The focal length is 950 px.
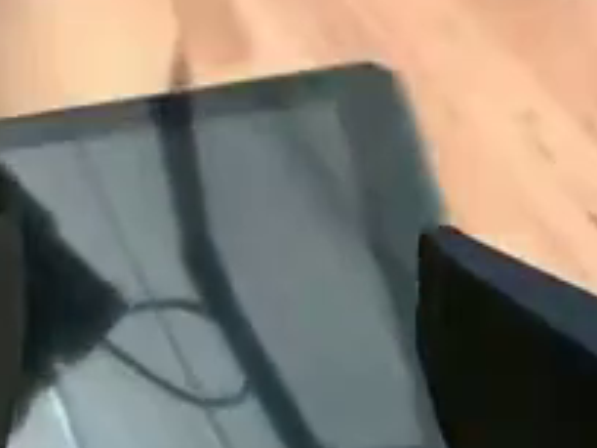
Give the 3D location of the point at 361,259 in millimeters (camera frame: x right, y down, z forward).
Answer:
(14, 8, 243)

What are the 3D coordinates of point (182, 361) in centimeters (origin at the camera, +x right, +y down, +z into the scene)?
(-2.8, 3.2, 22.8)

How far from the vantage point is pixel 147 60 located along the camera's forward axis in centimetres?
28.2

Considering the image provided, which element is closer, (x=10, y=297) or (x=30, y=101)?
(x=10, y=297)

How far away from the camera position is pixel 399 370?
228 millimetres

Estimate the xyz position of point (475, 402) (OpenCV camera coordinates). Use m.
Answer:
(0.016, 0.016, 0.095)

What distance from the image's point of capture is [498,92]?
0.273 metres

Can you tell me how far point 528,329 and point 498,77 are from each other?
0.655 ft

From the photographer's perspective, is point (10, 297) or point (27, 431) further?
point (27, 431)

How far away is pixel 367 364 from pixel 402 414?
0.53 inches

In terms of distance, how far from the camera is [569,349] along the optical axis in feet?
0.265

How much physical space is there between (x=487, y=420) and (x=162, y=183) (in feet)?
0.569

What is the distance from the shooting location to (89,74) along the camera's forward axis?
0.912 ft

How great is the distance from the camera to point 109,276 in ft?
0.787

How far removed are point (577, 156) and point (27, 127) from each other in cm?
14.9

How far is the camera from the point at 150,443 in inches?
8.56

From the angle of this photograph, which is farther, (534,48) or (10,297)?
(534,48)

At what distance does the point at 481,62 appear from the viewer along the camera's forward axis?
279 mm

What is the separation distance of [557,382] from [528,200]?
177 millimetres

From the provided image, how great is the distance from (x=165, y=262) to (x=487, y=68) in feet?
0.353

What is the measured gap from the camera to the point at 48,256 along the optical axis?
243mm
